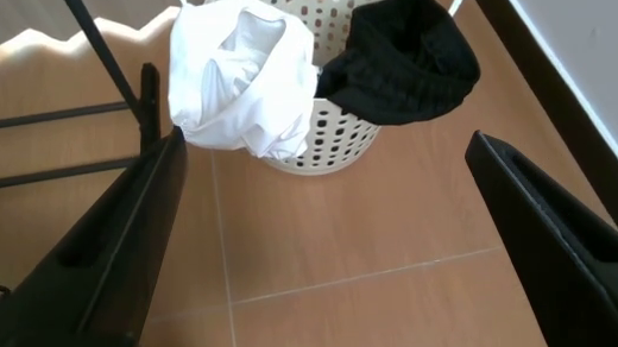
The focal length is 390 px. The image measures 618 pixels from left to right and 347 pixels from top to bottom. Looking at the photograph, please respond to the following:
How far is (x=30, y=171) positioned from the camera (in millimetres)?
845

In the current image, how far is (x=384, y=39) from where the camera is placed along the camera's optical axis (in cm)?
56.2

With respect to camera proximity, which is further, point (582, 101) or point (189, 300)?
point (582, 101)

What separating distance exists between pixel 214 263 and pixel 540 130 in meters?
0.824

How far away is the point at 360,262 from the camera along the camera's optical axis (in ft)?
2.567

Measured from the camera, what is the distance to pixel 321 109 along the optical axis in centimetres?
58.8

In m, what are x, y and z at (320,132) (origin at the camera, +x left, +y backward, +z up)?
(-0.018, -0.665, 0.071)

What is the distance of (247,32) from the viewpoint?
58.4cm

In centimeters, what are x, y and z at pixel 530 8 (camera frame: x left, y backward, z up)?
(-56.2, -98.1, 41.8)

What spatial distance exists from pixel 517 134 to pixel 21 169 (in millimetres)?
1153

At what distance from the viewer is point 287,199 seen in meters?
0.836

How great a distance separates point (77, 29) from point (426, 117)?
0.982 meters

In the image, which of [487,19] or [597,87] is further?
[487,19]

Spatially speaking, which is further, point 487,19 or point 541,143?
point 487,19

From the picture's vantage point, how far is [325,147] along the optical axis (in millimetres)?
722

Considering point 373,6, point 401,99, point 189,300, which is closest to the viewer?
point 401,99

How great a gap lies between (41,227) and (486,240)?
0.924m

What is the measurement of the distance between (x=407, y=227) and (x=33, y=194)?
802 mm

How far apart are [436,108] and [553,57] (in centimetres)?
63.4

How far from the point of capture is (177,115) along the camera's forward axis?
23.16 inches

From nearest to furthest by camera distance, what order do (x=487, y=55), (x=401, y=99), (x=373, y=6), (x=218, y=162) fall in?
(x=401, y=99) → (x=373, y=6) → (x=218, y=162) → (x=487, y=55)

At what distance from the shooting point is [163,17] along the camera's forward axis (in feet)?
3.479

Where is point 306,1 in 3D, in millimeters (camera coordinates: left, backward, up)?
(7, -830, 373)
